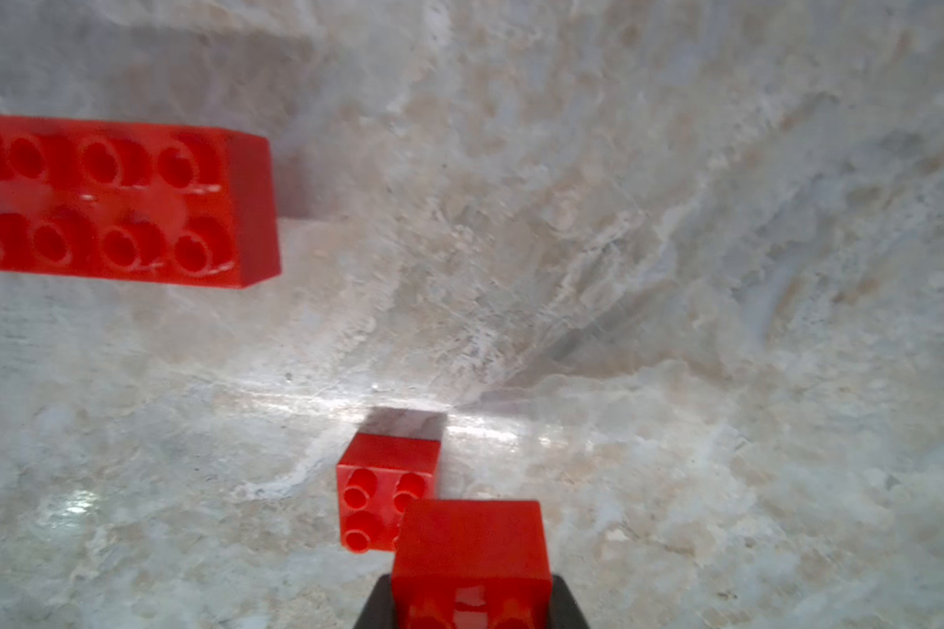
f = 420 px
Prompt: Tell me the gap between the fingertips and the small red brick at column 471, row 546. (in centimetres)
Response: 1.7 cm

